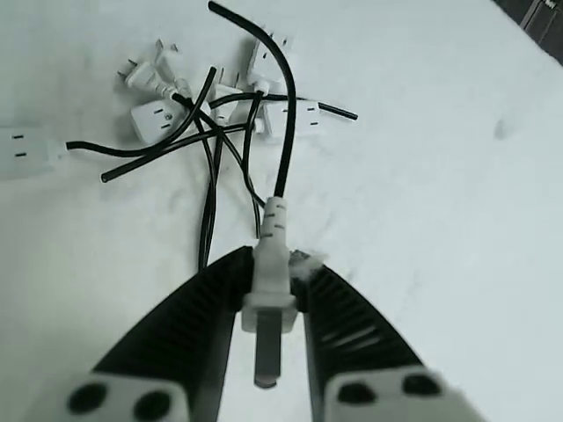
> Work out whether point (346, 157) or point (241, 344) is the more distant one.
It's point (346, 157).
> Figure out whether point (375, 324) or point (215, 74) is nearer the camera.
Point (375, 324) is in front.
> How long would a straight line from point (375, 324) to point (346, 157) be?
Straight line: 25.5cm.
